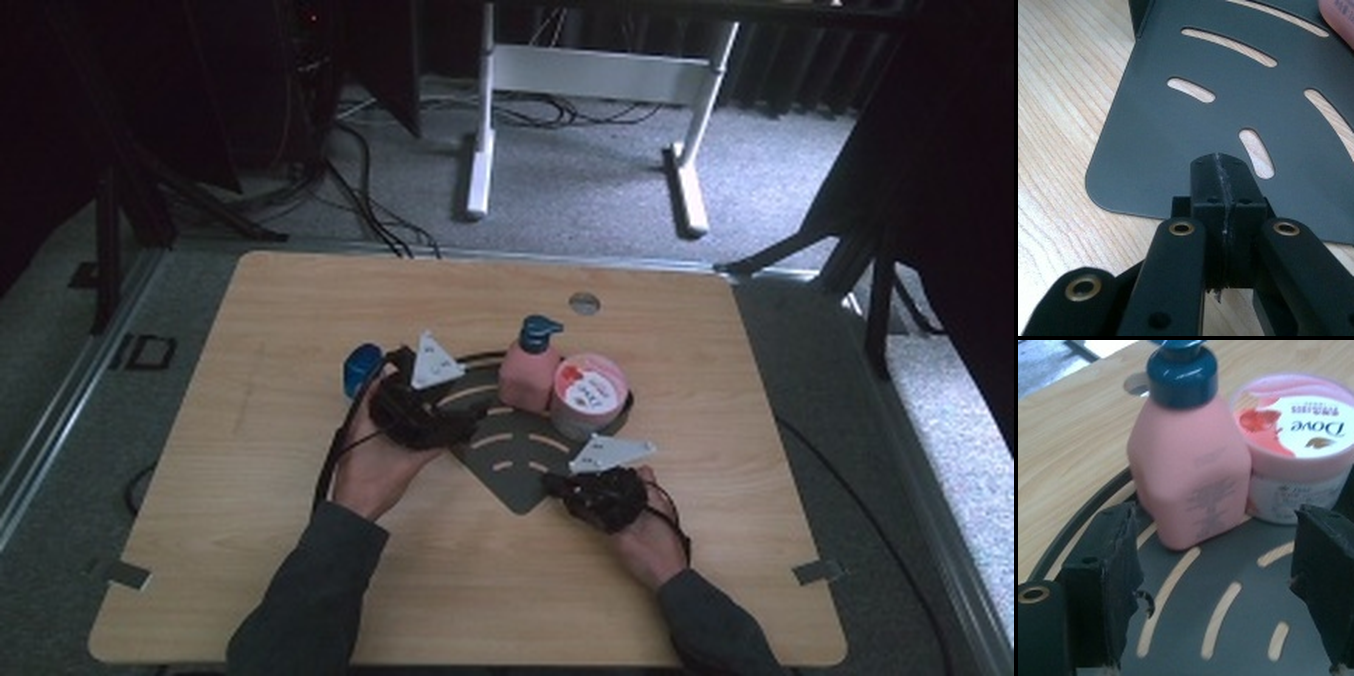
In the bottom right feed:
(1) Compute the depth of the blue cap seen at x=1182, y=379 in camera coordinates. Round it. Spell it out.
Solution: nineteen centimetres
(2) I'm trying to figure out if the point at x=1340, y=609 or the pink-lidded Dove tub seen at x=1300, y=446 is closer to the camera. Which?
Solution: the point at x=1340, y=609
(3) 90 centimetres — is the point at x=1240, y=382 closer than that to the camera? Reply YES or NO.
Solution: YES
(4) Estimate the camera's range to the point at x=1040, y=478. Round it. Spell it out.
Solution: thirty-three centimetres
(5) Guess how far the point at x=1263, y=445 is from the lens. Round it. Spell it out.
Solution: twenty-three centimetres
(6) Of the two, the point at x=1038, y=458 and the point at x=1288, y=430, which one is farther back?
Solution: the point at x=1038, y=458
